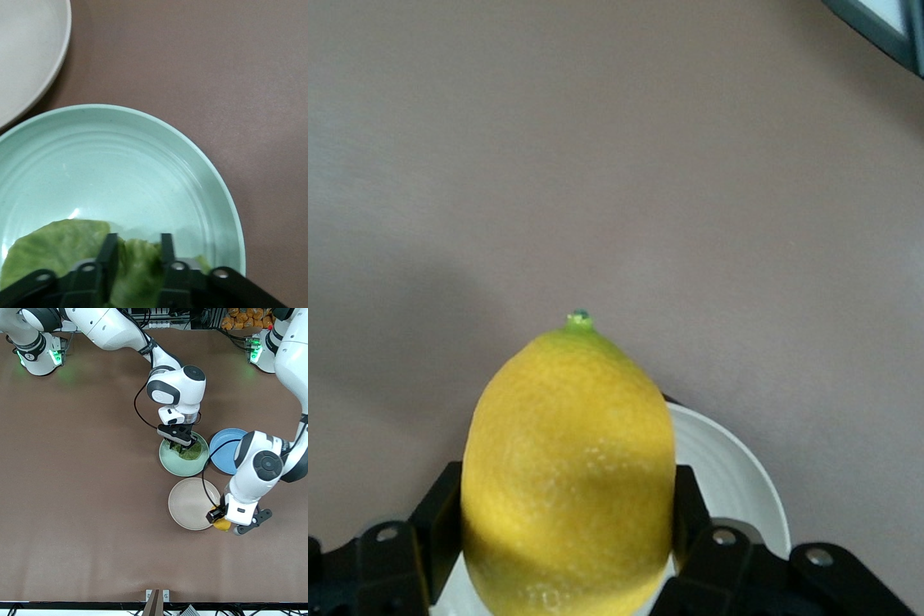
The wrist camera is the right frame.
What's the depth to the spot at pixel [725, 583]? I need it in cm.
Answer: Maybe 9.4 cm.
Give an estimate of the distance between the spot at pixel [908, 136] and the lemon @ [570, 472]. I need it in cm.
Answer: Around 30.5 cm.
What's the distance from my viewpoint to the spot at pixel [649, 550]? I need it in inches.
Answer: The depth is 4.8 in.
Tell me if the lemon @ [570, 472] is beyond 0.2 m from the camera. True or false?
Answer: false
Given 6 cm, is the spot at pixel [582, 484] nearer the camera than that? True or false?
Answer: false
